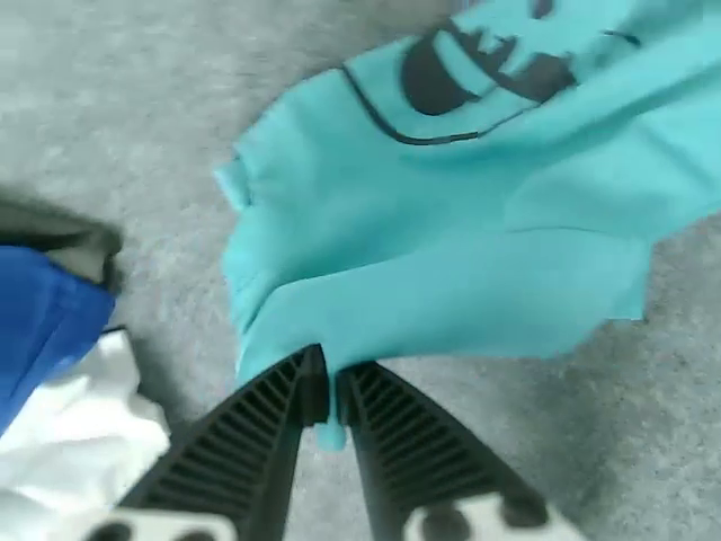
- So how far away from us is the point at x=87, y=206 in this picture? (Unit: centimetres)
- Maybe 26.9 centimetres.
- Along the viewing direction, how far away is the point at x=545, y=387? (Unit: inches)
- About 9.8 inches.
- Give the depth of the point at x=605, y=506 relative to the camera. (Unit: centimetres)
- I'd estimate 25.3 centimetres.
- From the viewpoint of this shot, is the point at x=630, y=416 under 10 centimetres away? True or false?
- false
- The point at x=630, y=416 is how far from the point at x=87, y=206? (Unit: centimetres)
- Close to 29.4 centimetres.
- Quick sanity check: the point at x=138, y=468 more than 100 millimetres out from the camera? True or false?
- true
